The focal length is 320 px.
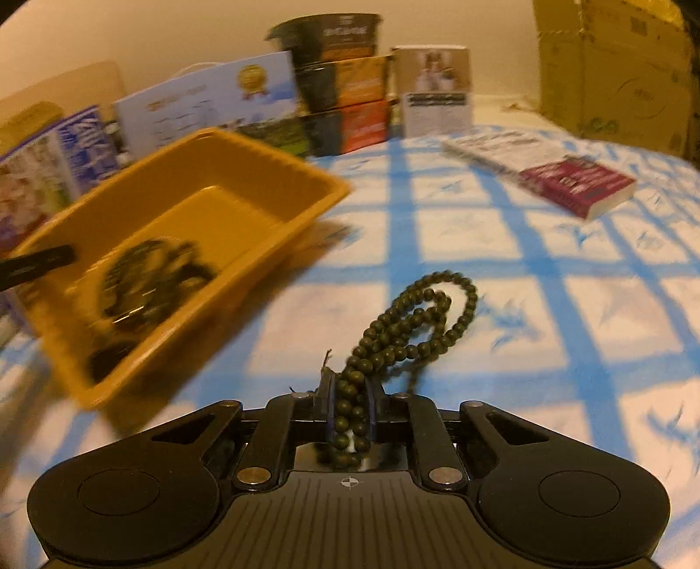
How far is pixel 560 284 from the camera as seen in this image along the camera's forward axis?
0.217 metres

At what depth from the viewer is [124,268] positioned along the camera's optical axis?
0.236 meters

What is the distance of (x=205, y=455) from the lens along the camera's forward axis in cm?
6.1

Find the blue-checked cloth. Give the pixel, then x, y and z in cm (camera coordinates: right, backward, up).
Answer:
(546, 244), at (18.0, -25.6, 5.2)

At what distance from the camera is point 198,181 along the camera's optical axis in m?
0.347

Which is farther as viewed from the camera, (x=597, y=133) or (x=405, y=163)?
(x=597, y=133)

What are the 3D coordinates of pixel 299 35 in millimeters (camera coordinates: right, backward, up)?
(-79, -385, 423)

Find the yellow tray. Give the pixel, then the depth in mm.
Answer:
(271, 166), 306 mm

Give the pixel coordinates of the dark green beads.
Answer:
[406, 324]

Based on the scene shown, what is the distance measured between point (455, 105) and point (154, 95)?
501 millimetres

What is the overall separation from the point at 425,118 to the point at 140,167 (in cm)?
48.2

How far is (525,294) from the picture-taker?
0.215m

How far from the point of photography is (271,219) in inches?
13.11

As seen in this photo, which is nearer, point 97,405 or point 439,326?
point 97,405

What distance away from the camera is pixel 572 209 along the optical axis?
0.958 feet

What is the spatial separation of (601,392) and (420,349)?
4.62 inches

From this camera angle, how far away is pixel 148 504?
0.137 feet

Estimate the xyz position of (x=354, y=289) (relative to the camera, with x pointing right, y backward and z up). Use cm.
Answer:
(0.4, -24.7, 0.9)

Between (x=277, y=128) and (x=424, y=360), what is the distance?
44.2 centimetres

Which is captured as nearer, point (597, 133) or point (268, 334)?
point (268, 334)
